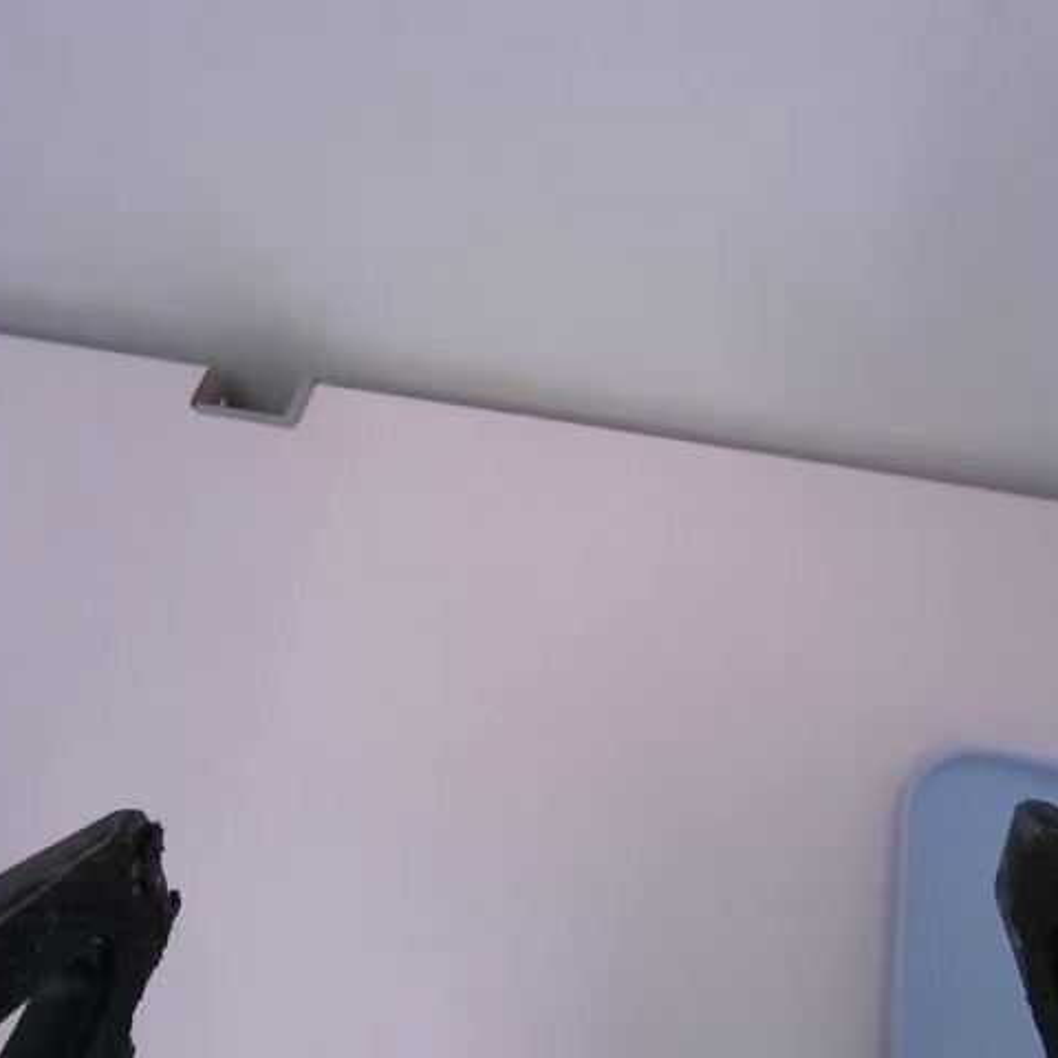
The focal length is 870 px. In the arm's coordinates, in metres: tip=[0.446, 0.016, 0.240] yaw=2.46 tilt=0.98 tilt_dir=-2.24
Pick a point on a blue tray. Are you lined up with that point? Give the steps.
Blue tray: at (973, 880)
Where the gripper would land, going straight down: (600, 988)
Offset right in the picture ≈ 0.152 m
Offset up in the picture ≈ 0.038 m
Picture right, in the arm's axes = (cos(yaw), sin(yaw)) = (cos(2.46), sin(2.46)) = (-0.777, 0.630)
Picture up, in the arm's axes = (-sin(yaw), cos(yaw)) = (-0.630, -0.777)
Move = offset right × picture right + offset up × picture up = 0.152 × (-0.777, 0.630) + 0.038 × (-0.630, -0.777) = (-0.142, 0.066) m
Target = tip + move = (0.446, 0.016) + (-0.142, 0.066) = (0.304, 0.082) m
Distance to move = √((-0.142)² + 0.066²) = 0.157 m
Lined up (within 0.02 m)? 0.157 ≥ 0.02, so no
